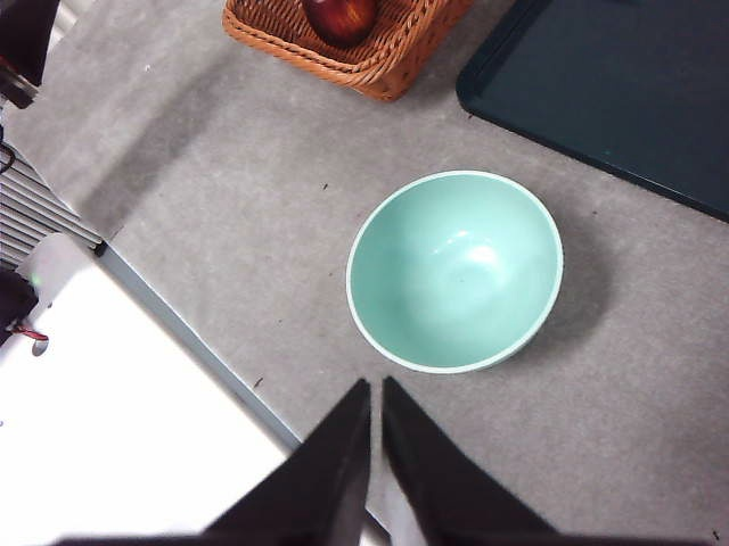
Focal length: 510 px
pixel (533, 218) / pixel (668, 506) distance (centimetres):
15.7
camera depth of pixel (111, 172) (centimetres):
50.9
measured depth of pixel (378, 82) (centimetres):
37.9
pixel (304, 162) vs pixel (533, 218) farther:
pixel (304, 162)
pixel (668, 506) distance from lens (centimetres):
25.1
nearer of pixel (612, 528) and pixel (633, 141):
pixel (612, 528)
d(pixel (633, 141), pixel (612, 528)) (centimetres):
22.5
